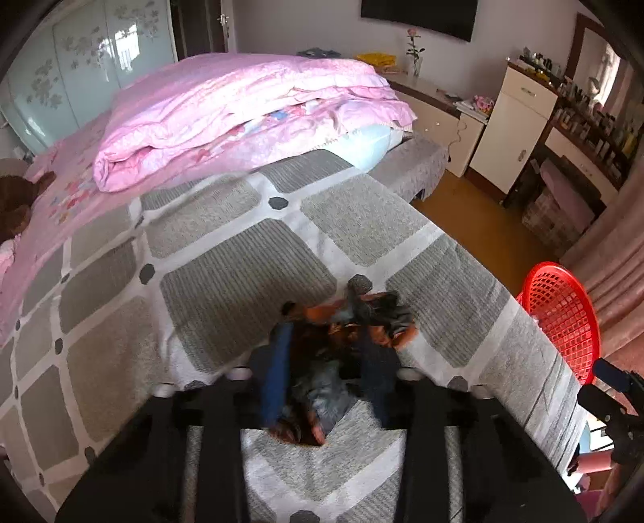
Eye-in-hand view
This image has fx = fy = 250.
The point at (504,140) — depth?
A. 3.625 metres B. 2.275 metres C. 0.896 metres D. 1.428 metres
C. 0.896 metres
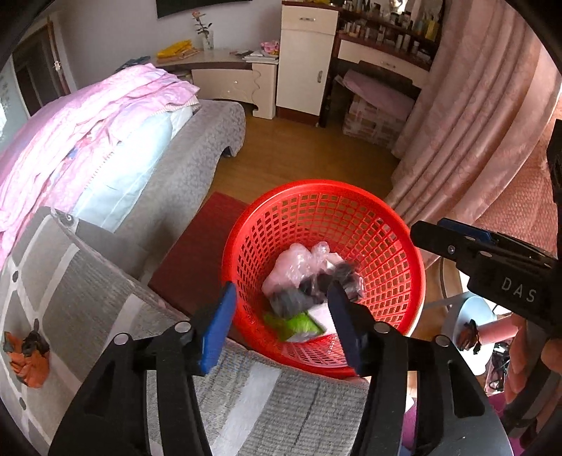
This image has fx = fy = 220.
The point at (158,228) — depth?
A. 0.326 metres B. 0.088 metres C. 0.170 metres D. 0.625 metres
D. 0.625 metres
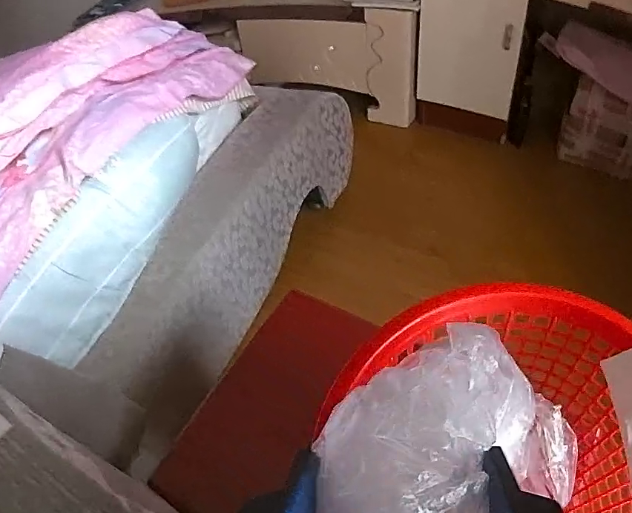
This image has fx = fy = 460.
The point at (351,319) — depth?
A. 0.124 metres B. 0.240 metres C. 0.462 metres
C. 0.462 metres
